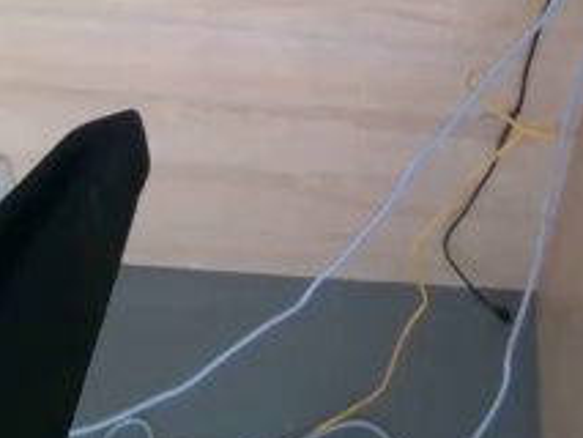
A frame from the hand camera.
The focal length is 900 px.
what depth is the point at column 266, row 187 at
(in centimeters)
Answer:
117.5 centimetres
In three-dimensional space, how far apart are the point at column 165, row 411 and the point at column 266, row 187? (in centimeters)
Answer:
30.4 centimetres
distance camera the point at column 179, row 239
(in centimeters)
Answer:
128.2 centimetres
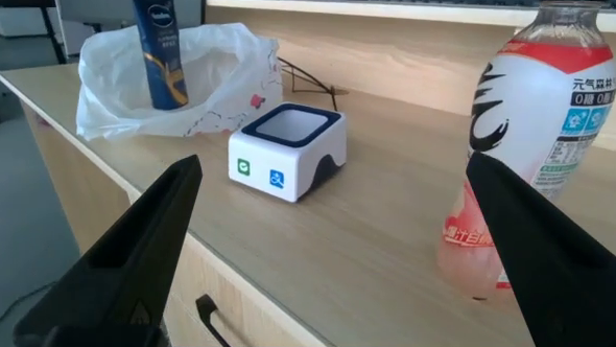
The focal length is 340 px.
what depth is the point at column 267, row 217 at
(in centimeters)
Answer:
33.5 centimetres
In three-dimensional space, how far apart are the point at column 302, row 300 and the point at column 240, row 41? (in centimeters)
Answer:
51.4 centimetres
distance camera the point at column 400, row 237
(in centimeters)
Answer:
30.7 centimetres
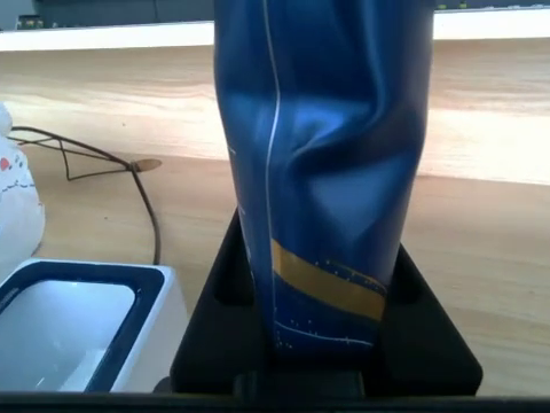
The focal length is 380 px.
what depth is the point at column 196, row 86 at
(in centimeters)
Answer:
47.6 centimetres
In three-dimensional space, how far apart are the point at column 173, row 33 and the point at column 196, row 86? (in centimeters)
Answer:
13.9 centimetres
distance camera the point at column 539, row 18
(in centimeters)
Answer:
24.4 centimetres
